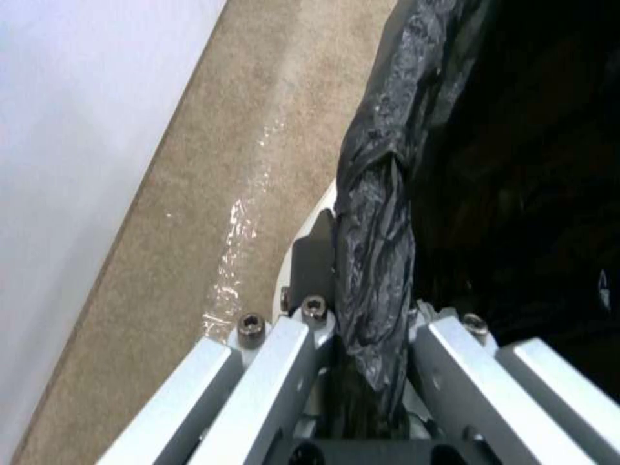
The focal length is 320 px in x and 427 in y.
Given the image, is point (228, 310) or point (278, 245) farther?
point (278, 245)

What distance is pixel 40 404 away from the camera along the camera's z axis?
346 mm

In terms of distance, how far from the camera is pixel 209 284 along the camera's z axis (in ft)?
1.417

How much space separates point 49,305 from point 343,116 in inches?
18.77

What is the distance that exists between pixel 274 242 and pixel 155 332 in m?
0.180

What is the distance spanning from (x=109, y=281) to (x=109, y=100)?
0.574 feet

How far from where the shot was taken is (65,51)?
299mm

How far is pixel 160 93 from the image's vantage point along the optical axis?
0.470 metres

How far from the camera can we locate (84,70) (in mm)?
325

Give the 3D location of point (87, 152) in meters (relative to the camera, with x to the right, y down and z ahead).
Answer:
(-0.247, -0.066, 0.348)

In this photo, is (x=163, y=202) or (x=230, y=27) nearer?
(x=163, y=202)

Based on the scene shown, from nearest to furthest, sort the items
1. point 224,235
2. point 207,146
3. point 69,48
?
1. point 69,48
2. point 224,235
3. point 207,146

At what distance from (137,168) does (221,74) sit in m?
0.226

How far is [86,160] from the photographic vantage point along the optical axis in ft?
1.143

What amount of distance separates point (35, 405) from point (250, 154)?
36.2 centimetres

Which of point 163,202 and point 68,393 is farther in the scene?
point 163,202

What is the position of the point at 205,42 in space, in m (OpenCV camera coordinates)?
(-0.194, -0.265, 0.587)

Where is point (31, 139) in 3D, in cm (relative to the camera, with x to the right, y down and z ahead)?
(-24.8, -6.2, 27.9)

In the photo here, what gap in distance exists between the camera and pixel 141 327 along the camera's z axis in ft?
1.311

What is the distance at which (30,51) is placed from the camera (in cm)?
26.6

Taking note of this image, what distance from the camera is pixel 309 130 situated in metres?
0.562

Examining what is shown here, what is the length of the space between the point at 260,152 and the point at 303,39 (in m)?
0.249

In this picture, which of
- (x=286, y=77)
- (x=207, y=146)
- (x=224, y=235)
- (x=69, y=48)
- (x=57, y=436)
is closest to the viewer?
(x=69, y=48)
